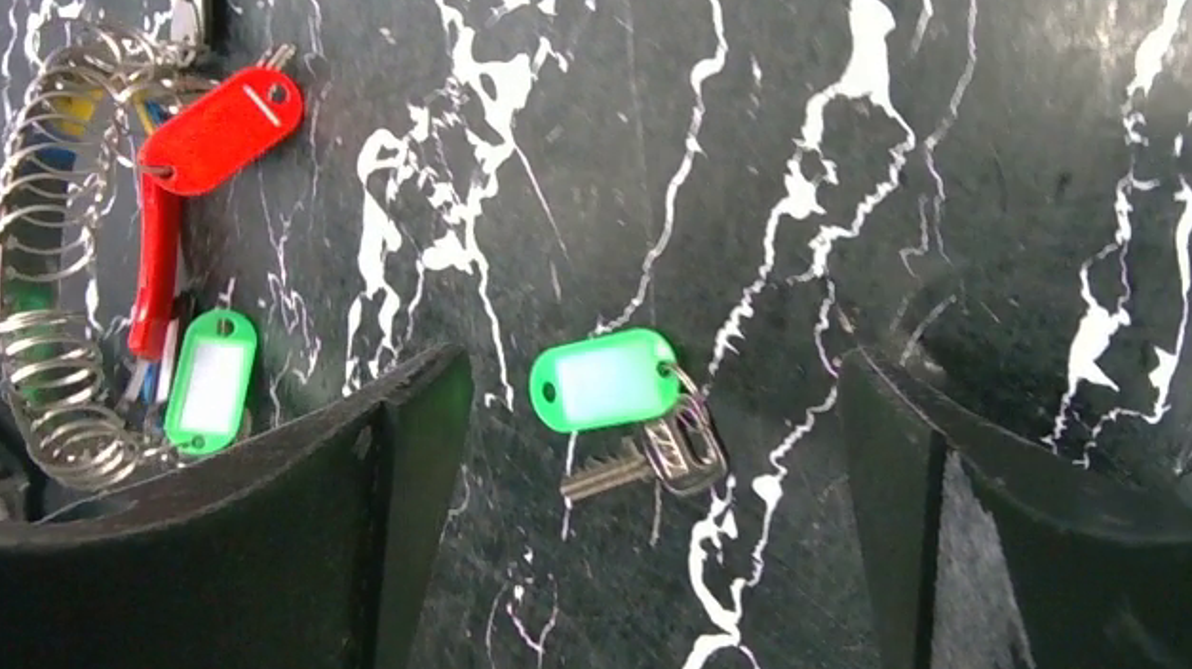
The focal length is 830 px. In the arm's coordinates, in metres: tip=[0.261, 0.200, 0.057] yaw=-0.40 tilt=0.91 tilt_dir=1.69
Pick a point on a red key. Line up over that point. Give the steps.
Red key: at (225, 132)
Where the gripper would land: (765, 320)
Gap right in the image ≈ -0.171 m
Gap up in the image ≈ 0.046 m
Image right, in the arm's axes = (cos(yaw), sin(yaw)) = (cos(-0.40), sin(-0.40)) = (0.921, -0.389)
Image up, in the arm's axes = (-sin(yaw), cos(yaw)) = (0.389, 0.921)
Move = gap right · image right + gap up · image up = -0.171 · (0.921, -0.389) + 0.046 · (0.389, 0.921) = (-0.140, 0.109) m
Goal = tip + move = (0.261, 0.200) + (-0.140, 0.109) = (0.121, 0.309) m
Distance to move = √((-0.140)² + 0.109²) = 0.177 m
Lined up already (within 0.02 m)? 0.177 ≥ 0.02, so no
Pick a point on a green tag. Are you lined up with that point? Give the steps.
Green tag: at (219, 341)
Where the gripper would land: (765, 320)
Gap right in the image ≈ -0.190 m
Gap up in the image ≈ -0.022 m
Image right, in the arm's axes = (cos(yaw), sin(yaw)) = (cos(-0.40), sin(-0.40)) = (0.921, -0.389)
Image up, in the arm's axes = (-sin(yaw), cos(yaw)) = (0.389, 0.921)
Move = gap right · image right + gap up · image up = -0.190 · (0.921, -0.389) + (-0.022) · (0.389, 0.921) = (-0.184, 0.054) m
Goal = tip + move = (0.261, 0.200) + (-0.184, 0.054) = (0.077, 0.254) m
Distance to move = √((-0.184)² + 0.054²) = 0.192 m
Lined up (within 0.02 m)? 0.192 ≥ 0.02, so no
